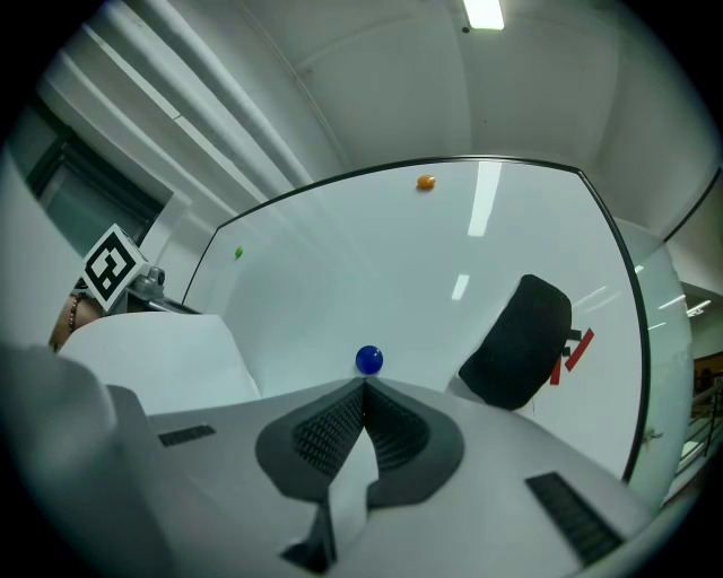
| point [310, 385] observed depth (centimeters) | 18 |
| point [237, 262] distance to camera (centimeters) | 38 |
| depth to the blue magnet (centimeters) | 16 |
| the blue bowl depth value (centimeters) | no blue bowl visible |
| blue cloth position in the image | not in this picture |
